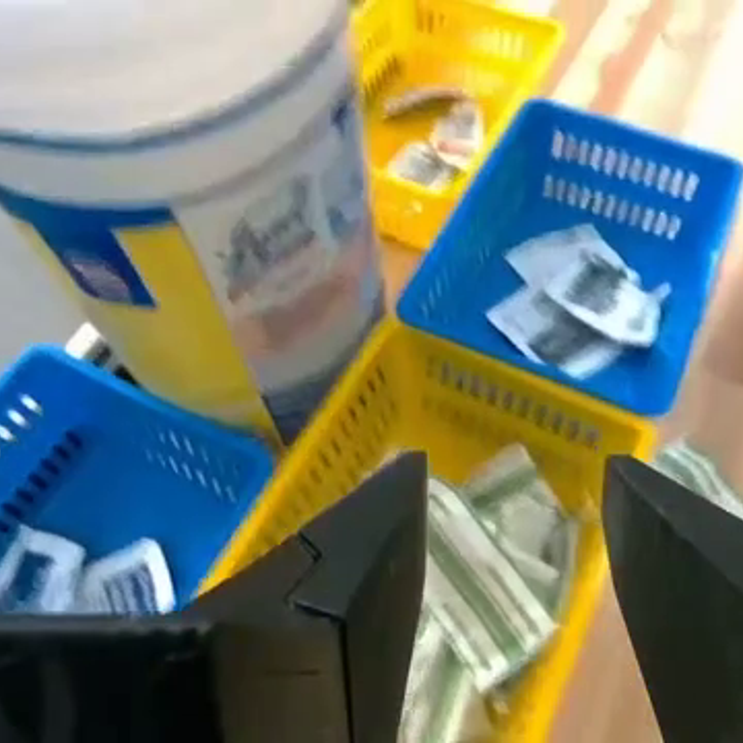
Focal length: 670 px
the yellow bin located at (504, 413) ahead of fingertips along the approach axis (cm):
15.5
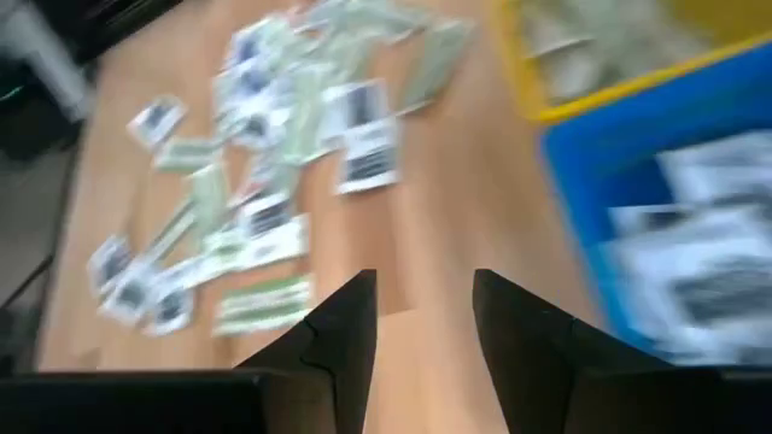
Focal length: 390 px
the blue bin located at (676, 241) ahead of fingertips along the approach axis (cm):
7.4
